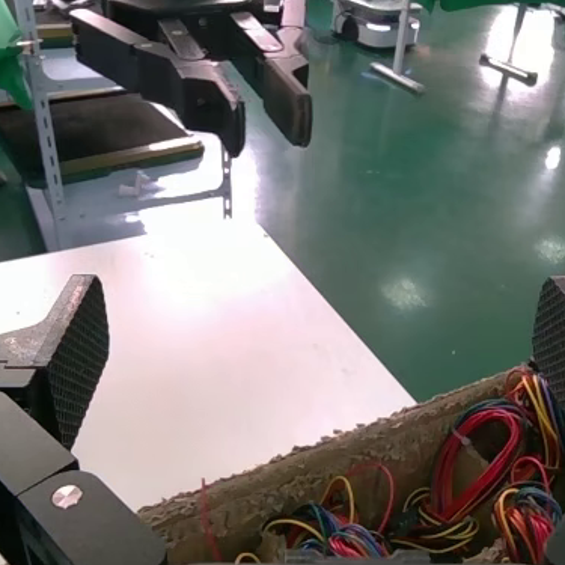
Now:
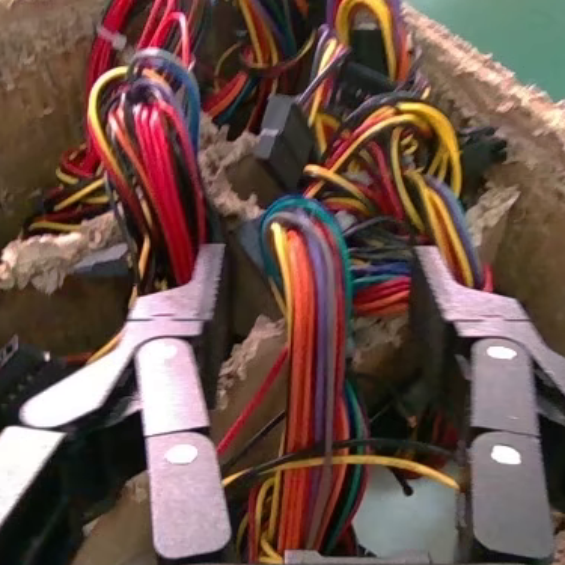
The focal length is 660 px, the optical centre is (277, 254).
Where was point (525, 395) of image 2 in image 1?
on the gripper
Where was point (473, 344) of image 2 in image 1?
on the gripper
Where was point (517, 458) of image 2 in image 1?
on the gripper
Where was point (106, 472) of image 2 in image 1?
on the gripper
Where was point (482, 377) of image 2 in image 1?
on the gripper
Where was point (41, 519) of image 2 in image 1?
on the gripper
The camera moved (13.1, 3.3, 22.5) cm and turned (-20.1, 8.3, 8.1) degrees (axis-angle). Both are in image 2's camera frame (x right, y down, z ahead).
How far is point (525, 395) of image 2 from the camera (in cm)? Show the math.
In image 1: it moves with the camera, so can't triangulate
Depth ≈ 10.1 cm
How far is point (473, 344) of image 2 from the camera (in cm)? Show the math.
In image 1: it moves with the camera, so can't triangulate
Depth ≈ 11.8 cm
